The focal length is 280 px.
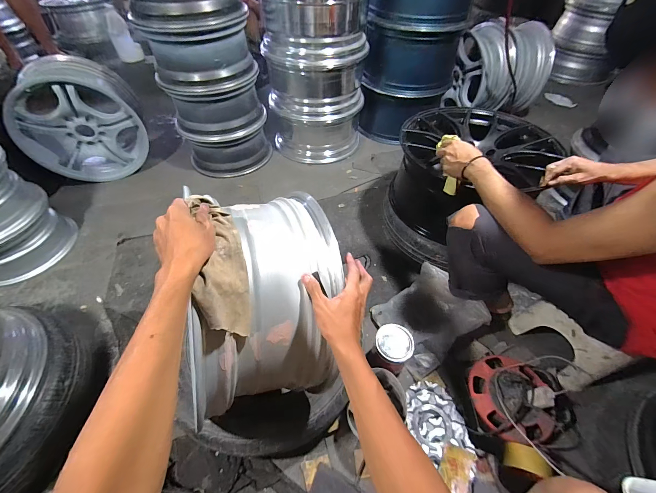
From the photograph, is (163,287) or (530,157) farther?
(530,157)

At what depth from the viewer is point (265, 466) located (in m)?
0.693

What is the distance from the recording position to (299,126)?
1456 mm

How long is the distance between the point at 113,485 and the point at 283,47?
54.05 inches

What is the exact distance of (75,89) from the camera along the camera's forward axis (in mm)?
1130

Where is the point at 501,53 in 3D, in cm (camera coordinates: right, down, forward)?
(80.3, -89.5, 130.9)

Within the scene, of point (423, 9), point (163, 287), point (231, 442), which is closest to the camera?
point (163, 287)

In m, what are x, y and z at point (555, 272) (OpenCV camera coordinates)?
(0.492, 0.056, 0.612)

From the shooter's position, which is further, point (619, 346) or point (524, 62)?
point (524, 62)

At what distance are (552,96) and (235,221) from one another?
7.486ft

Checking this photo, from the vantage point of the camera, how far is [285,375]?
1.685ft

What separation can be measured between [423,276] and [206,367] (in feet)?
2.365

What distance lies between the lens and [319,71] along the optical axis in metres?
1.240

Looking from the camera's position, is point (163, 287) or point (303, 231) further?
point (303, 231)

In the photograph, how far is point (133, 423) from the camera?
0.841 feet

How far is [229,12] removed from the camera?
39.80 inches

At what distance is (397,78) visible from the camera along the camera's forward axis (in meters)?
1.373

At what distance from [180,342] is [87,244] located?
3.657 ft

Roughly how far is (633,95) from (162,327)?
4.607 ft

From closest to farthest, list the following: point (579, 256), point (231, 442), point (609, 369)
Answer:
point (579, 256) → point (231, 442) → point (609, 369)

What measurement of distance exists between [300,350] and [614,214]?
1.794 feet

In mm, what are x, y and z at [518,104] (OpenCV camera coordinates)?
(1053, -786, 1558)

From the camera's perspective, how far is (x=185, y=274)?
33.1 centimetres
